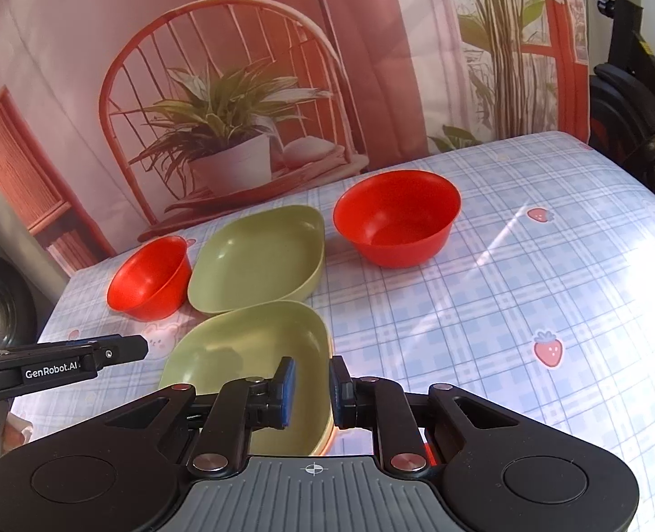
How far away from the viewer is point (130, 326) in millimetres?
354

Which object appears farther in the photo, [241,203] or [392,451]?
[241,203]

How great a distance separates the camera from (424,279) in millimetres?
285

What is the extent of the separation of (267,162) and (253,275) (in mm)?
259

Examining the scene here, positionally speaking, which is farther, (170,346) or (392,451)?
(170,346)

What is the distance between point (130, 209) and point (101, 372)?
1.174 ft

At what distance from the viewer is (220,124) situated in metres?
0.48

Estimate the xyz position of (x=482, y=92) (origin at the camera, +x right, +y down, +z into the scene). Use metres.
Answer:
(0.267, -0.299, 0.476)

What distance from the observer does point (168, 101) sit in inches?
17.14

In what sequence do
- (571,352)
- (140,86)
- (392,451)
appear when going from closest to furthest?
(392,451) → (571,352) → (140,86)

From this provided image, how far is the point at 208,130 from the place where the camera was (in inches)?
18.92

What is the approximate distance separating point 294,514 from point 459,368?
20.6 centimetres

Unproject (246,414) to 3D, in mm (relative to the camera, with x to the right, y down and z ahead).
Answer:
(-20, 37, 76)

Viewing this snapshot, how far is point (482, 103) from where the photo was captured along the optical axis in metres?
0.49

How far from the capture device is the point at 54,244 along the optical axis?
1.831ft

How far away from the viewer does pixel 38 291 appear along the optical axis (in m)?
1.05

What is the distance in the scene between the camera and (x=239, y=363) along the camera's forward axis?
0.25 m

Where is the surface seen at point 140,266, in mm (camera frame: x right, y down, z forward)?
(-232, -2, 374)

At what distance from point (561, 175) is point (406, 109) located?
27.4cm

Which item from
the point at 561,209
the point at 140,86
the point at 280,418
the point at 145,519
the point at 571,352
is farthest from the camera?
the point at 140,86

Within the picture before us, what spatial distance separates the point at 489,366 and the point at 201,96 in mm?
505

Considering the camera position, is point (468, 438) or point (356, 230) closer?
point (468, 438)

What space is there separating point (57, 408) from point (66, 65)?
20.23 inches
